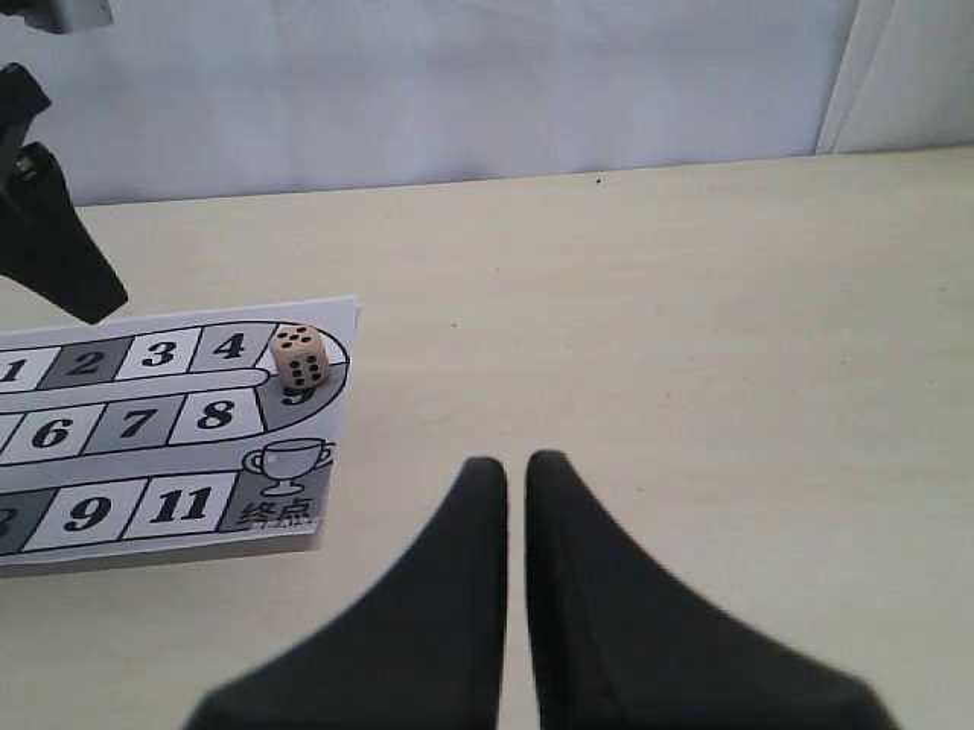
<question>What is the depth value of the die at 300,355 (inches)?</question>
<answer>16.9 in</answer>
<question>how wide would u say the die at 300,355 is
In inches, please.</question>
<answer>1.2 in</answer>
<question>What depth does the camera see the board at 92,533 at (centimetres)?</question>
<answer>36.4 cm</answer>
